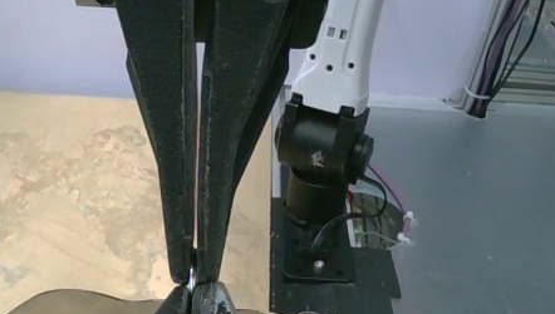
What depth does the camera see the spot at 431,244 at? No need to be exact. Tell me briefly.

Looks like 59 centimetres.

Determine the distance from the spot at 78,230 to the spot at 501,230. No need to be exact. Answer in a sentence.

It comes to 46 centimetres.

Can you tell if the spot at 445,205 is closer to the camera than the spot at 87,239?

no

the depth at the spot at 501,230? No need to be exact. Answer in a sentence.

The spot at 501,230 sits about 62 centimetres away.

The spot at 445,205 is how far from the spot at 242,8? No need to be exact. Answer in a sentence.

It's about 57 centimetres.

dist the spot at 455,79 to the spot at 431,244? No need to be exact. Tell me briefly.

About 34 centimetres, straight-line.

